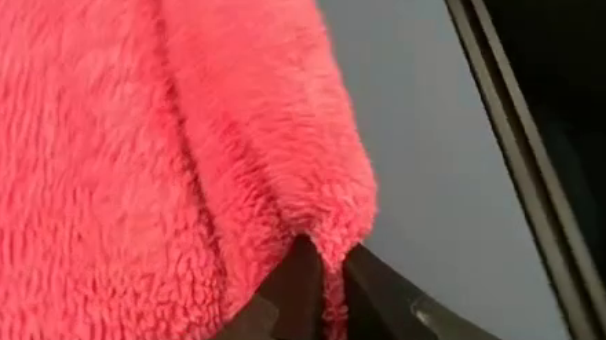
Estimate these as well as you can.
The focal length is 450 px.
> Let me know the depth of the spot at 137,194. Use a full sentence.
The depth of the spot at 137,194 is 11.6 cm.
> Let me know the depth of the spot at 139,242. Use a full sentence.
The depth of the spot at 139,242 is 11.1 cm.
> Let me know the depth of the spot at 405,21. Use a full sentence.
The depth of the spot at 405,21 is 18.9 cm.
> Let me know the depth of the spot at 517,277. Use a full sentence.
The depth of the spot at 517,277 is 14.9 cm.
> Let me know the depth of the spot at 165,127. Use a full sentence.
The depth of the spot at 165,127 is 12.6 cm.
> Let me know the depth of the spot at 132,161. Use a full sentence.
The depth of the spot at 132,161 is 12.0 cm.
